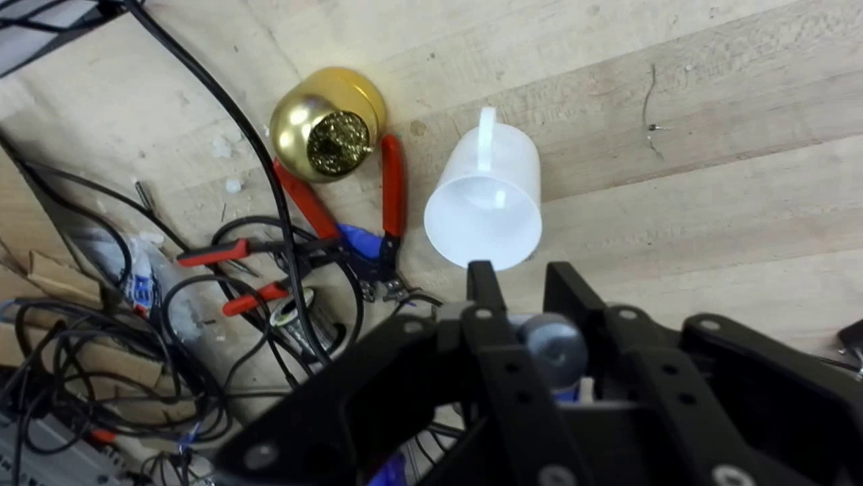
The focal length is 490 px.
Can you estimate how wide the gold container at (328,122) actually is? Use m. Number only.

0.084

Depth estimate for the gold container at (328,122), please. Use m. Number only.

0.309

